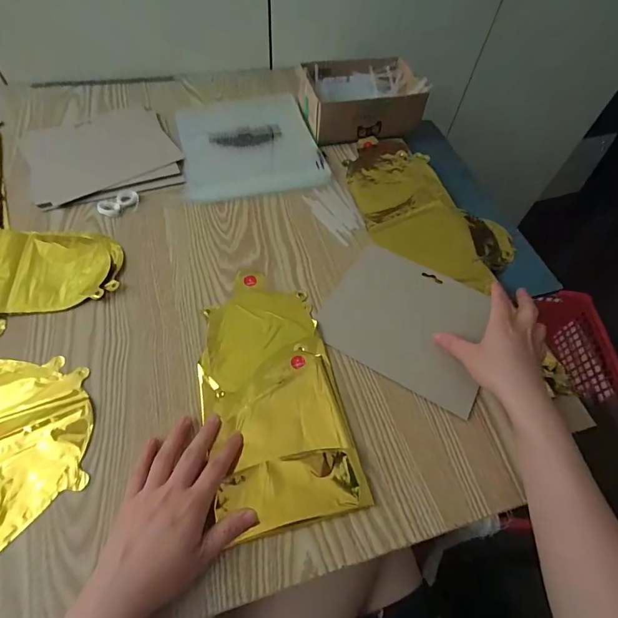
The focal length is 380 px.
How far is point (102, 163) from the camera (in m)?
0.554
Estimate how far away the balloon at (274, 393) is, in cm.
39.0
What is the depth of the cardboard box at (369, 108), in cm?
62.7
